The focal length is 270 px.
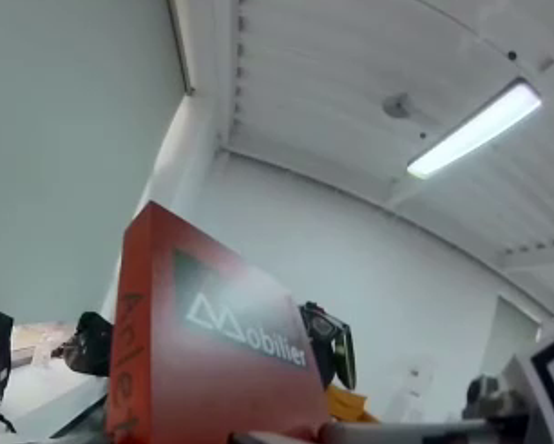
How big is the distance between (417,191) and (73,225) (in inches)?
119.83

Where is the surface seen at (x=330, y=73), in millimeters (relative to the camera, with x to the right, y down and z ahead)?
(453, -1133, 2193)

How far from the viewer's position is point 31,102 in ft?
2.112

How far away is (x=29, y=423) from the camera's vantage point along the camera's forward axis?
55.5cm

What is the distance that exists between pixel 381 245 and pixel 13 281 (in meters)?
3.440

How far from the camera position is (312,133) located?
2960 mm

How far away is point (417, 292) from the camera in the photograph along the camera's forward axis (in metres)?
3.296

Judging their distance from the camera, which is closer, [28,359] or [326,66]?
[28,359]

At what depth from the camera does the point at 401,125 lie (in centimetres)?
248.9

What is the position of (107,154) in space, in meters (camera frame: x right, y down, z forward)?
(-0.806, -0.383, 1.219)

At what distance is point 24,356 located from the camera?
833 mm

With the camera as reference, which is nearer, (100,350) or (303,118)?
(100,350)

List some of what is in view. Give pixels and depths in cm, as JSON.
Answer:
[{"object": "book", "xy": [189, 432], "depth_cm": 8.7}]

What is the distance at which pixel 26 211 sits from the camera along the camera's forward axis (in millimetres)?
706

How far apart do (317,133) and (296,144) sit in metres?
0.341

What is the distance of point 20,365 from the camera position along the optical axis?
79.0cm

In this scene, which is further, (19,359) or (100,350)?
(100,350)

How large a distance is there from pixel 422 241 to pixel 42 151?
382.5cm
